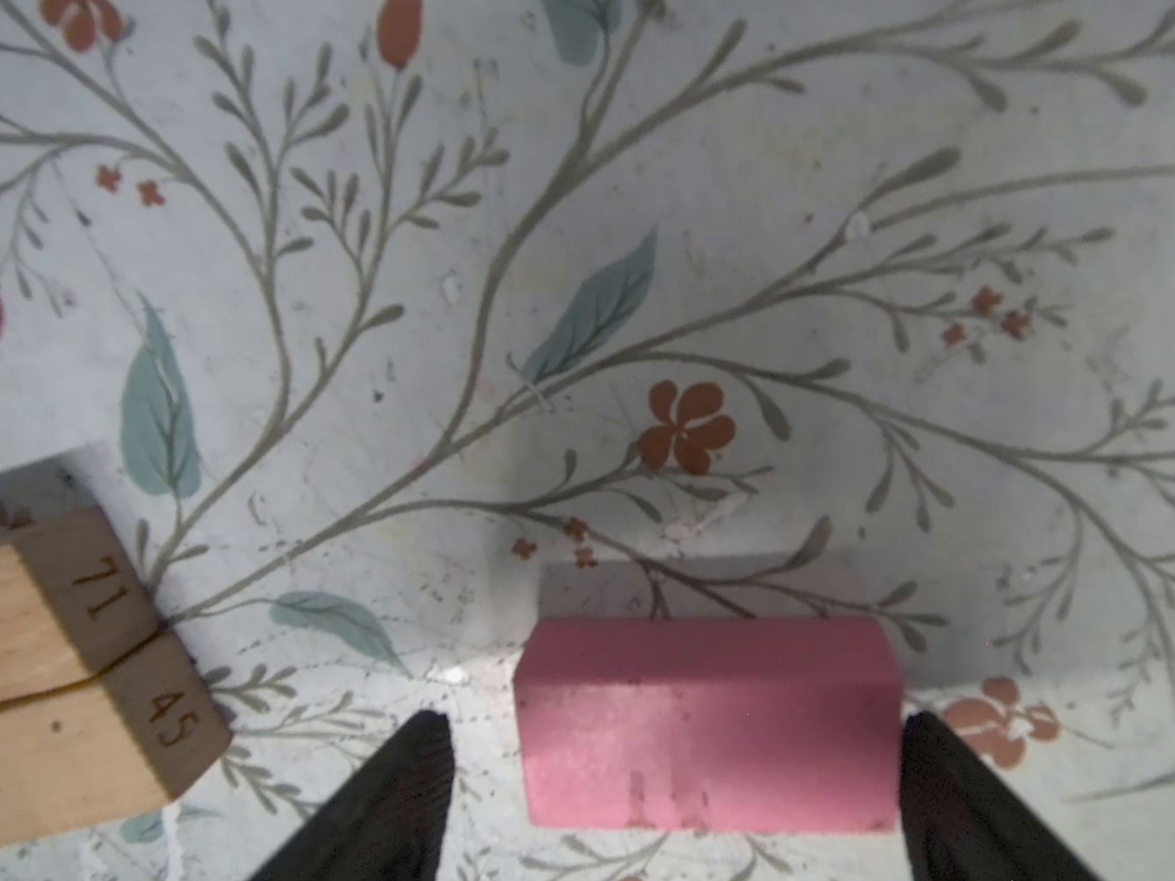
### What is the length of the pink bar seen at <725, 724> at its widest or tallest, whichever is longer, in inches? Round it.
2 in

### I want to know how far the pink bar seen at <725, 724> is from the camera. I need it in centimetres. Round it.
9 cm

